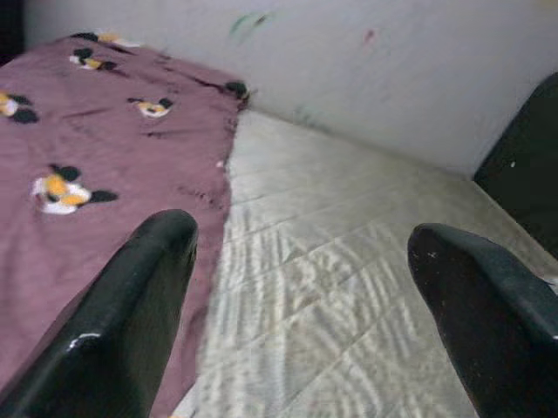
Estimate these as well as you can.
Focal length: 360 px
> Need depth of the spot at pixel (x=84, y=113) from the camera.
Approximately 81.3 centimetres.
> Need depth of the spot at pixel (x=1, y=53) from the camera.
Approximately 105.4 centimetres.
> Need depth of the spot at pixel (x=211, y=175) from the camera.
Approximately 77.4 centimetres.
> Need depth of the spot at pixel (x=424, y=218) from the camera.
Approximately 105.3 centimetres.
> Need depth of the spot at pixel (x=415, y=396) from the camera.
Approximately 51.7 centimetres.
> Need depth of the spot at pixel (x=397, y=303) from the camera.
Approximately 68.1 centimetres.
